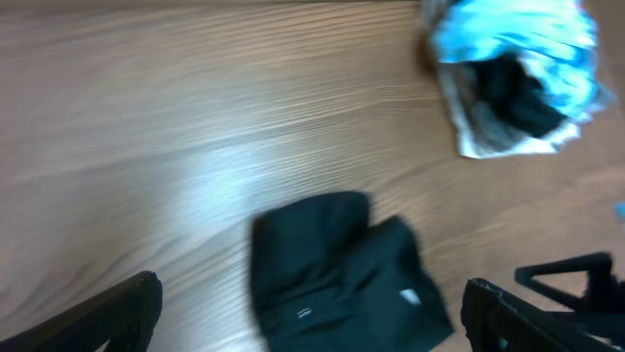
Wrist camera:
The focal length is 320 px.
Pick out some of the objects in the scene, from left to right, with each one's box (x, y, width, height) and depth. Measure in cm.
1. black cloth: [251, 192, 201, 160], 33.6 cm
2. blue cloth: [433, 0, 167, 122], 39.1 cm
3. black cloth: [469, 53, 97, 85], 41.7 cm

